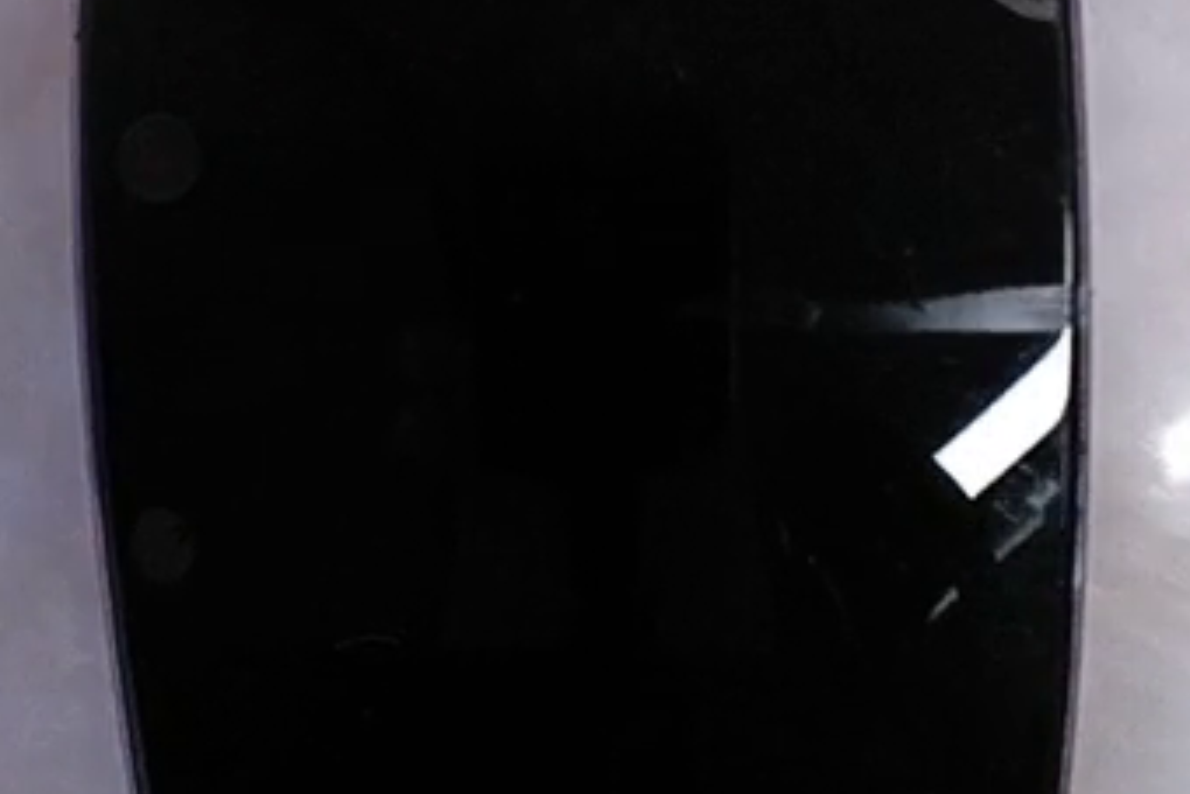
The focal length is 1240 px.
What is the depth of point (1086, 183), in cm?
7.7
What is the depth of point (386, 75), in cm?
7.8
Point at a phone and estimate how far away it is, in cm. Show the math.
Location: (579, 183)
Edges: (96, 407), (1076, 407)
Size in the image = 1076 - 96 = 980 px
Actual size ≈ 6.7 cm
Depth = focal length × actual size / size in the image = 1240 × 6.7 / 980 = 8.5 cm
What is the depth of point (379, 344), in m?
0.080
